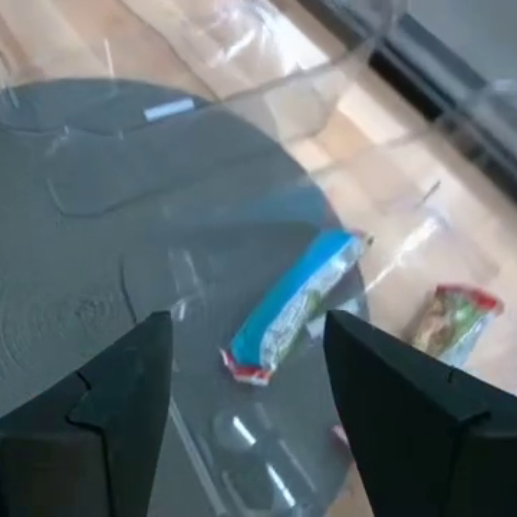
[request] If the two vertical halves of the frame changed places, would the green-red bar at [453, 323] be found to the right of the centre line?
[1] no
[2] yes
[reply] [1] no
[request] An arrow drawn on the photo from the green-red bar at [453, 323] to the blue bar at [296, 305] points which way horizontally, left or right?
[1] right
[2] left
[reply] [2] left
